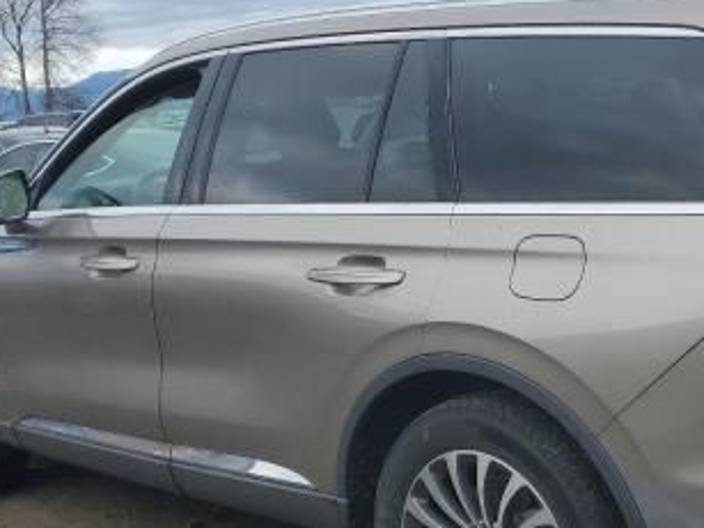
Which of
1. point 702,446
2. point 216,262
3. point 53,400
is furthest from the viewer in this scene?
point 53,400

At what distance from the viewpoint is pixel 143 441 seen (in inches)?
174

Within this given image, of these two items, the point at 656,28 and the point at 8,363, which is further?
the point at 8,363

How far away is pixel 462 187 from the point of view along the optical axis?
132 inches

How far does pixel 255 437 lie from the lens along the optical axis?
3906 mm

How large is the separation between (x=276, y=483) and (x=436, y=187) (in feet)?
3.48

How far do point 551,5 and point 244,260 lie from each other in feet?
3.91

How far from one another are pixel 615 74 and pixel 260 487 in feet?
5.47

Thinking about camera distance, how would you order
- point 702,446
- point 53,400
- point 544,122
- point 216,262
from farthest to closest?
point 53,400
point 216,262
point 544,122
point 702,446

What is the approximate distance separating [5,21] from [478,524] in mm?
71325

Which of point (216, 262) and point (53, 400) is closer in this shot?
point (216, 262)

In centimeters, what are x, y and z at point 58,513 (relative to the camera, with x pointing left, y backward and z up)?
(121, -539, -103)

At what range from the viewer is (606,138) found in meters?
3.09

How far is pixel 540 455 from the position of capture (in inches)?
120

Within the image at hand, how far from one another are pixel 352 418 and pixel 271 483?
1.54ft

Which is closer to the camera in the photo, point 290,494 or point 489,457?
point 489,457

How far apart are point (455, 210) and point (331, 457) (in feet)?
2.72

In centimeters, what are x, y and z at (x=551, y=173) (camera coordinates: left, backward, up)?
(-49, -317, 23)

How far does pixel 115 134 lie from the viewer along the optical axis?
4748 mm

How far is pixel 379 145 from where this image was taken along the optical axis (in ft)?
12.0

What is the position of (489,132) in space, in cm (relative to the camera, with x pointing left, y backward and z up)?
(-36, -336, 34)

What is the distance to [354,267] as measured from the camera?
353 centimetres

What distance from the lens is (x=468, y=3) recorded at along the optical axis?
3.62 meters
